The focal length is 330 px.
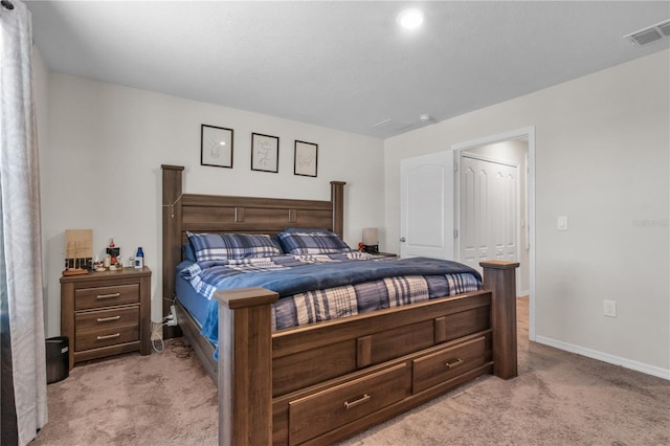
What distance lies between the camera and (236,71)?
2.70 meters

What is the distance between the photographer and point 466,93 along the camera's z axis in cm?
314

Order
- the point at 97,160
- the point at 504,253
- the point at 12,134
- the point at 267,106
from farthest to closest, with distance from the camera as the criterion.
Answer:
the point at 504,253, the point at 267,106, the point at 97,160, the point at 12,134

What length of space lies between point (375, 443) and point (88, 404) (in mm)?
1698

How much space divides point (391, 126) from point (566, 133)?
1898 millimetres

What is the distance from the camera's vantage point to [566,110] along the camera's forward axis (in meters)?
2.88

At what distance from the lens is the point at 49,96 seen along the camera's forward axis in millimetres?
2703

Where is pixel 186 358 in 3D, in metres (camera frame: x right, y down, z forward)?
(-1.19, 1.09, 2.63)

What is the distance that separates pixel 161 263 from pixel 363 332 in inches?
91.8

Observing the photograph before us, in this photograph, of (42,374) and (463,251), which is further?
(463,251)

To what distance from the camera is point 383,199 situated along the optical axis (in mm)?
4816

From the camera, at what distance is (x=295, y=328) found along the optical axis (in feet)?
4.91

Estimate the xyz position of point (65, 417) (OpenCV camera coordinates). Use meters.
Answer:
(-1.50, 1.08, 1.81)

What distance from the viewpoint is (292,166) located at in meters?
3.99

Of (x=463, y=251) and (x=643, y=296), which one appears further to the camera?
(x=463, y=251)

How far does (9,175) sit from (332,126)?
3.21 meters

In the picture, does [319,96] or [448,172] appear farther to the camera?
[448,172]

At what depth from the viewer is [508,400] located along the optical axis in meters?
1.97

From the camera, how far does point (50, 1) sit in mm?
1842

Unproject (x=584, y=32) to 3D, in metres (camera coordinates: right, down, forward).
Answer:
(1.64, -1.25, 2.14)

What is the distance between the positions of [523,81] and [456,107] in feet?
2.38

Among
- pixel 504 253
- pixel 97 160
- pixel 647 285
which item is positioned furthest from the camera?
pixel 504 253

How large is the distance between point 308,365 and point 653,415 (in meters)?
2.01
